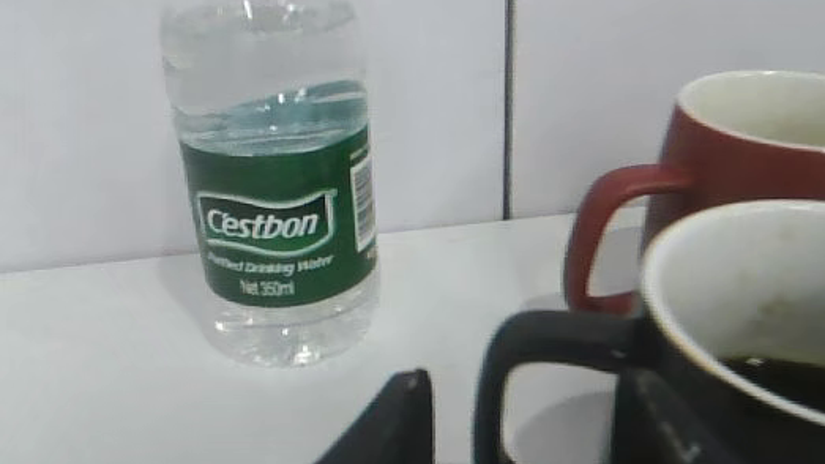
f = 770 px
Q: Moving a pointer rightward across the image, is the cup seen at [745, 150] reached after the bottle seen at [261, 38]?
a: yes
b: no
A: a
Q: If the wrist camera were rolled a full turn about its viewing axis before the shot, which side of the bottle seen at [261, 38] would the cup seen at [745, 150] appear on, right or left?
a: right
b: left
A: a
